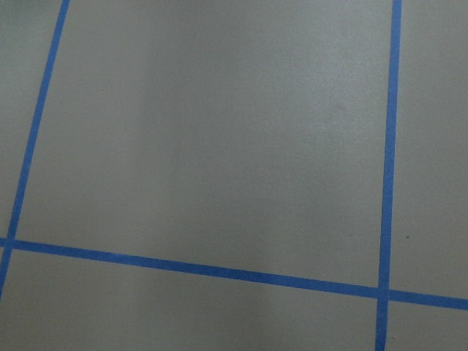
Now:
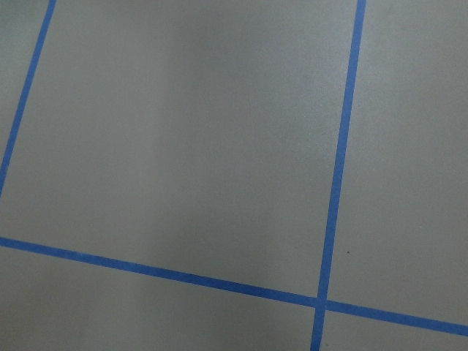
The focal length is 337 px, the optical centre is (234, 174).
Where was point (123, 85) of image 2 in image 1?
[151, 73]
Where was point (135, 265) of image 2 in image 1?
[176, 263]
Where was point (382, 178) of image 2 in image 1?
[438, 156]
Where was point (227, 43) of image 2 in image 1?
[258, 24]
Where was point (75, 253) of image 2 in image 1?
[110, 254]
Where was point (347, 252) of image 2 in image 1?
[407, 237]
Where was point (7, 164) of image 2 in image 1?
[30, 163]
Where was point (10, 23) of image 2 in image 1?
[26, 16]
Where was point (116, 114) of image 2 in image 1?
[145, 104]
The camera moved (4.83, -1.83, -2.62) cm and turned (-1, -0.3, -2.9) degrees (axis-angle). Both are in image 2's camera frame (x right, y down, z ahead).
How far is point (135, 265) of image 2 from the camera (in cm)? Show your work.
Match in image 1: (176, 263)
Lens distortion: small
With the camera's turn undone = (176, 263) rotated by (1, 0.3, 2.9) degrees = (174, 254)
Shift in x = 174 - 135 = 39 px
Pixels from centre = 174 - 234 = -60 px
Depth = (focal length · move right - pixels from centre · move ahead) / shift = (337 · 4.83 - (-60) · (-2.62)) / 39 = (1627.71 - 157.2) / 39 = 1470.51 / 39 = 37.7 cm
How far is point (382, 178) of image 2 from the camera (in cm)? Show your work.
Match in image 1: (438, 156)
Lens distortion: small
With the camera's turn undone = (438, 156) rotated by (1, 0.3, 2.9) degrees = (441, 160)
Shift in x = 441 - 382 = 59 px
Pixels from centre = 441 - 234 = 207 px
Depth = (focal length · move right - pixels from centre · move ahead) / shift = (337 · 4.83 - 207 · (-2.62)) / 59 = (1627.71 - (-542.34)) / 59 = 2170.05 / 59 = 36.8 cm
